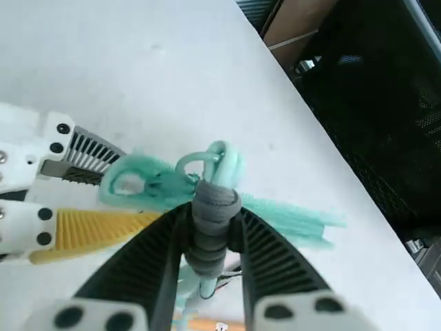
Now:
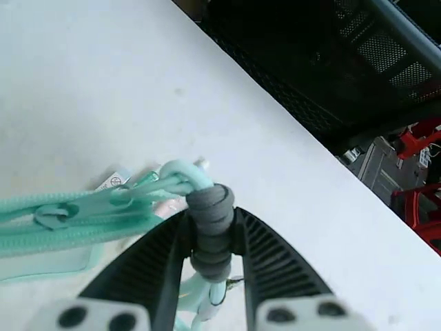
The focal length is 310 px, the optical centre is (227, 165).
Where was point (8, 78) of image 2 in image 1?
[162, 109]
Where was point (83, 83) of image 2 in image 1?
[211, 127]
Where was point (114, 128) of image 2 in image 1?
hidden
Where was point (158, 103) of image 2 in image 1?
[263, 158]
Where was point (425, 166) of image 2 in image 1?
out of view
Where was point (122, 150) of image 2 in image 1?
hidden
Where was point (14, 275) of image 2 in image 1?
hidden
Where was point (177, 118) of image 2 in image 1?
[275, 174]
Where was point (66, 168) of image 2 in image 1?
hidden
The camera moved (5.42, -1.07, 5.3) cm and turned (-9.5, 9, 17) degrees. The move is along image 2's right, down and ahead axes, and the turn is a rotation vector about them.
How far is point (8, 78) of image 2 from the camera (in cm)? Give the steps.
Same point in image 1: (162, 109)
Lens distortion: small
Corrected for the turn = (162, 109) rotated by (9.5, -9, -17) degrees = (83, 82)
Disparity in x = 83 - 8 = 75 px
Pixels from centre = 83 - 227 = -144 px
Depth = (focal length * move right - pixels from centre * move ahead) / disparity = (310 * 5.42 - (-144) * 5.3) / 75 = (1680.2 - (-763.2)) / 75 = 2443.4 / 75 = 32.6 cm
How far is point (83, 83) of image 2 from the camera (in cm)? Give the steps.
Same point in image 1: (211, 127)
Lens distortion: small
Corrected for the turn = (211, 127) rotated by (9.5, -9, -17) degrees = (142, 87)
Disparity in x = 142 - 83 = 59 px
Pixels from centre = 142 - 227 = -85 px
Depth = (focal length * move right - pixels from centre * move ahead) / disparity = (310 * 5.42 - (-85) * 5.3) / 59 = (1680.2 - (-450.5)) / 59 = 2130.7 / 59 = 36.1 cm
